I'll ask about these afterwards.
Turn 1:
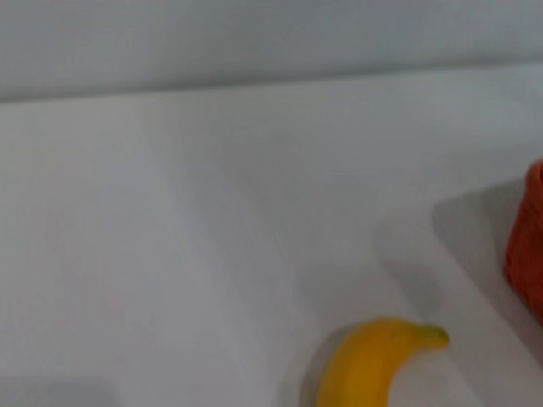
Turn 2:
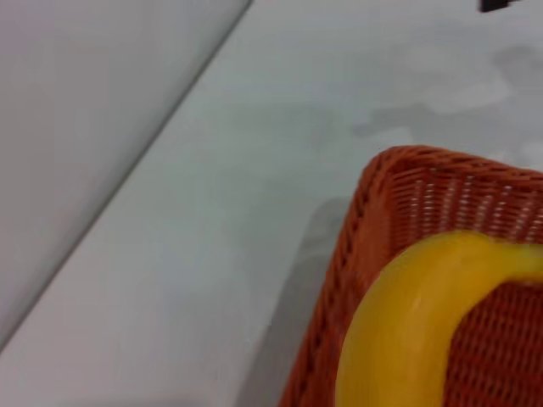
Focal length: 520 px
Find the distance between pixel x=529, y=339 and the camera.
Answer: Roughly 375 mm
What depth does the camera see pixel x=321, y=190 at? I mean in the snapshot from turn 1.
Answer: Roughly 456 mm
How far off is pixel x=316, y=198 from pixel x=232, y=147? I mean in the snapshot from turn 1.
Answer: Roughly 92 mm
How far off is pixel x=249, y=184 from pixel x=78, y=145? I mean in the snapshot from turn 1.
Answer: Roughly 149 mm
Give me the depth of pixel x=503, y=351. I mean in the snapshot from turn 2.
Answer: Roughly 371 mm
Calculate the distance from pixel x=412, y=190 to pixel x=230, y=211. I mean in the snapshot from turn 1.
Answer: Roughly 175 mm
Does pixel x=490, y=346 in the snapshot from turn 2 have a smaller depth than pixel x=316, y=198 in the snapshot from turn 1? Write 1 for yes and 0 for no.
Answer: 1
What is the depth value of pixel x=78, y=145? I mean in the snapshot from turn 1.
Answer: Roughly 442 mm
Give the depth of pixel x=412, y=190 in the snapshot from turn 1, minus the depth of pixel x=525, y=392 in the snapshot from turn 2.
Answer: 124 mm
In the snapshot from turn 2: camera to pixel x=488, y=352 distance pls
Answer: Roughly 371 mm
